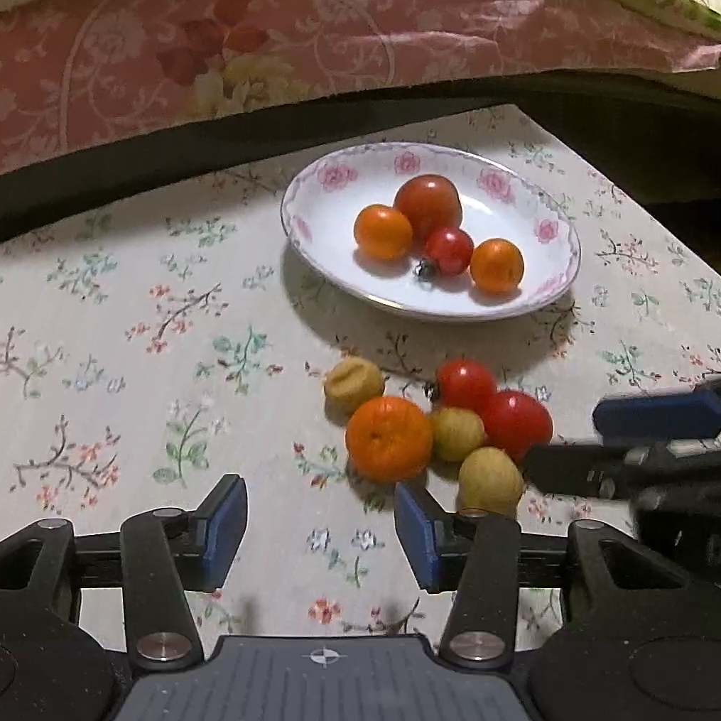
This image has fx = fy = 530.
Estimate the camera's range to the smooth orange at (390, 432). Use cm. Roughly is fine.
21 cm
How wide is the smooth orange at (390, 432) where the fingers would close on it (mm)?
35 mm
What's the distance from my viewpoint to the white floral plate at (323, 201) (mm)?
335 mm
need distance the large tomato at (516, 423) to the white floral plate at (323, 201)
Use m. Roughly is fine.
0.19 m
